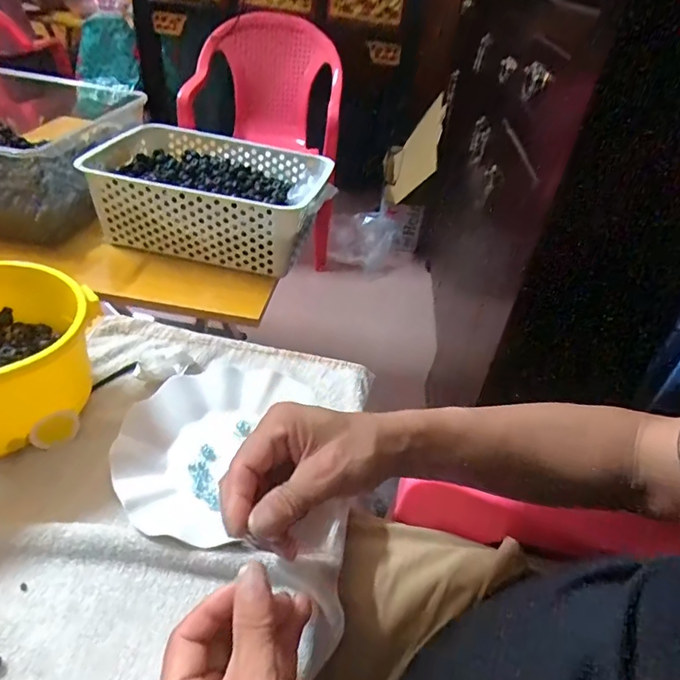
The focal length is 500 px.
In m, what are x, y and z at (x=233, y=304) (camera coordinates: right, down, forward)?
(-0.144, -0.048, 0.678)

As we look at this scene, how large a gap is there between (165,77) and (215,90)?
304 millimetres

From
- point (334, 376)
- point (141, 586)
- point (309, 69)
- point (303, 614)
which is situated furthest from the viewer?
point (309, 69)

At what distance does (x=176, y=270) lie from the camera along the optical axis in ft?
2.294

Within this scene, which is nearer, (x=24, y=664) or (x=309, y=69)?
(x=24, y=664)

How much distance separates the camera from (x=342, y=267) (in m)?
1.577

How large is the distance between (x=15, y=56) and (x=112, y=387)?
1567mm

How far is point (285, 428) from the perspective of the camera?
316 millimetres

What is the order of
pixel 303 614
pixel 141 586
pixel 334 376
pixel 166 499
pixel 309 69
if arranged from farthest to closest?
pixel 309 69 > pixel 334 376 > pixel 166 499 > pixel 141 586 > pixel 303 614

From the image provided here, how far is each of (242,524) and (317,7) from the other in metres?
1.812

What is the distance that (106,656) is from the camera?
324 mm

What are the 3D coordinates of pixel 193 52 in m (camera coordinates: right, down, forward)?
(-0.490, -0.962, 1.678)

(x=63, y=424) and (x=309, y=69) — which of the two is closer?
(x=63, y=424)

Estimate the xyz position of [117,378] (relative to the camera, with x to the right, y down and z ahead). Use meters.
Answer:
(-0.223, 0.039, 0.503)

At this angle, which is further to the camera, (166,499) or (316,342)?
(316,342)

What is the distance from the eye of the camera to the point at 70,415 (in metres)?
0.436

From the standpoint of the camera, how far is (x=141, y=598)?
0.352m

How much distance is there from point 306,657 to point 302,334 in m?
1.217

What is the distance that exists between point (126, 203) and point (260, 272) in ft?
0.630

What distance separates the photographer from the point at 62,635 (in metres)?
0.331

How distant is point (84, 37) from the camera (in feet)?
5.196

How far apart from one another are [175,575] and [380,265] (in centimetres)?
122.2

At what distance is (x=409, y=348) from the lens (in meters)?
1.642
